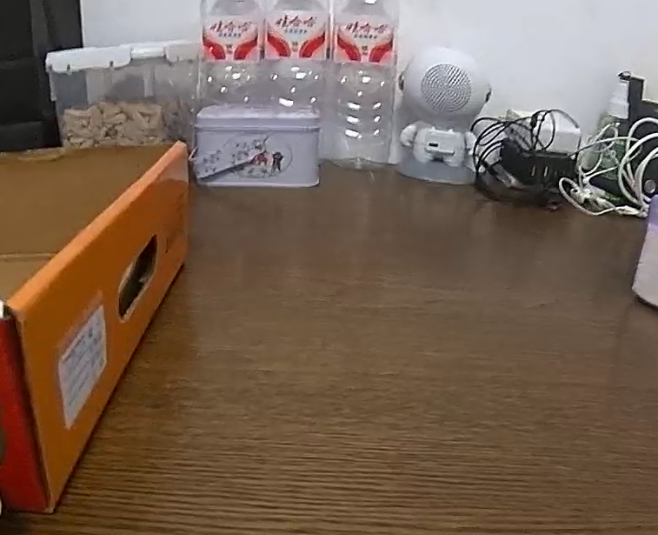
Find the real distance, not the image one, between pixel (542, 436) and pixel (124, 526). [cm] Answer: approximately 15.9 centimetres
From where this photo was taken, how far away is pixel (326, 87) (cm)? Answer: approximately 60.6 centimetres
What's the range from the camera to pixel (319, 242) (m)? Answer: approximately 0.426 metres
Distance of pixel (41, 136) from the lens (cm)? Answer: approximately 55.1 centimetres
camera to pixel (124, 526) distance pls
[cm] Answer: approximately 17.8 centimetres
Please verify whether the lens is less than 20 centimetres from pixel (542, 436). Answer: no
